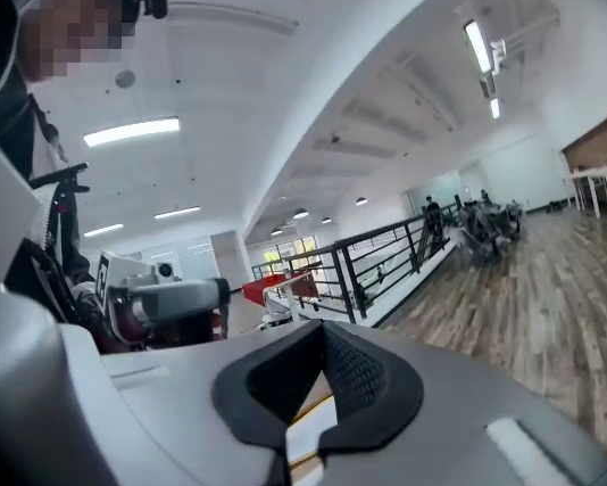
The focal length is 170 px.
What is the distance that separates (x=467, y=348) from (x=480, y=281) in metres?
1.217

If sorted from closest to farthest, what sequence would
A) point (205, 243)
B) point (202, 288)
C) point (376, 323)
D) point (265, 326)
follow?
point (202, 288), point (376, 323), point (265, 326), point (205, 243)

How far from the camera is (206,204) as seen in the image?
497.4 cm

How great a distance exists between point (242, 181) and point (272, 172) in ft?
7.281

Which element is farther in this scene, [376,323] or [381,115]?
[381,115]

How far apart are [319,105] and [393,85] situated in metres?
2.490

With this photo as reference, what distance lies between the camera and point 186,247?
188.88 inches

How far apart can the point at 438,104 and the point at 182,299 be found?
519.4cm

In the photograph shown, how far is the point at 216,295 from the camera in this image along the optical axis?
129 millimetres

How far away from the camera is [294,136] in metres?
1.691

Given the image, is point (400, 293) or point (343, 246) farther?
point (400, 293)

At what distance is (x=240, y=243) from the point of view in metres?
5.484

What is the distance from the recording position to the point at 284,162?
2.018 metres

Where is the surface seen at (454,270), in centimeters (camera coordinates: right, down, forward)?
(236.8, 46.8, 211.4)

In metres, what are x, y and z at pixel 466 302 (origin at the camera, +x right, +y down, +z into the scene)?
(1.677, 0.652, 1.286)

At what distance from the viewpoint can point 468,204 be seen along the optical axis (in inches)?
119.30

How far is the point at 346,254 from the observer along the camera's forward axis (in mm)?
1776

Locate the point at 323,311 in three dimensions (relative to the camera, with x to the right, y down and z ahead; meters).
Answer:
(0.254, 0.919, 2.214)

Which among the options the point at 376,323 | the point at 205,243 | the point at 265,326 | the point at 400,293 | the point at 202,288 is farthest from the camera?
the point at 205,243

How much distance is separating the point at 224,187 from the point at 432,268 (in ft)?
18.752

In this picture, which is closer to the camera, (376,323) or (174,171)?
(376,323)

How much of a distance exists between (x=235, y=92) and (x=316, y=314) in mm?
3517

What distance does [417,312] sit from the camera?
5.258 ft
